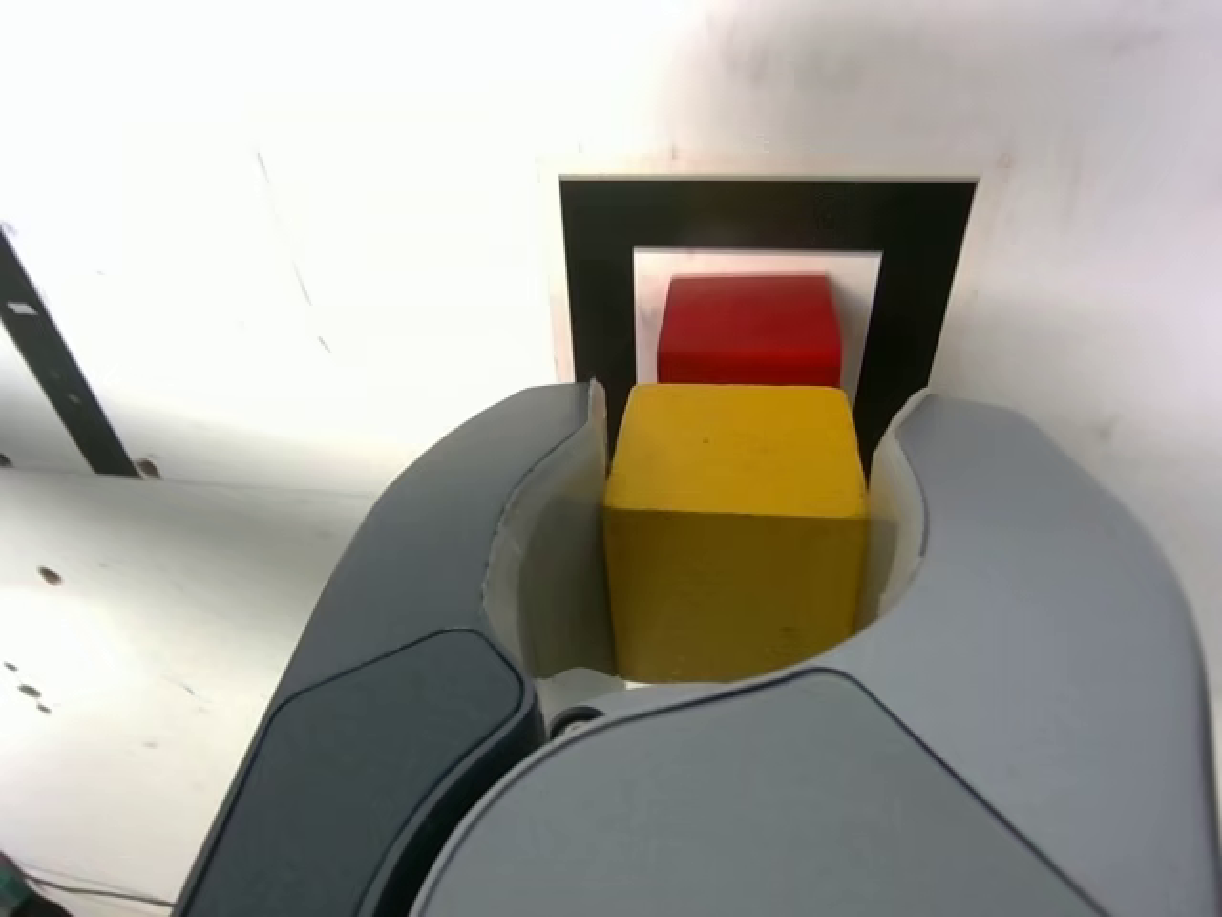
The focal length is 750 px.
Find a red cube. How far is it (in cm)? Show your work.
Location: (749, 329)
Edge pixels: (661, 330), (841, 330)
Apparent size = 841 - 661 = 180 px
Real size: about 4.0 cm
Distance = focal length * real size / apparent size = 750 * 4.0 / 180 = 16.7 cm
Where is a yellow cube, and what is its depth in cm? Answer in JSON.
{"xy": [734, 526], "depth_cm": 10.7}
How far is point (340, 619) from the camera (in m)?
0.079
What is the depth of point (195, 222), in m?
0.206
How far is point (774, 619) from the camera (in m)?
0.114
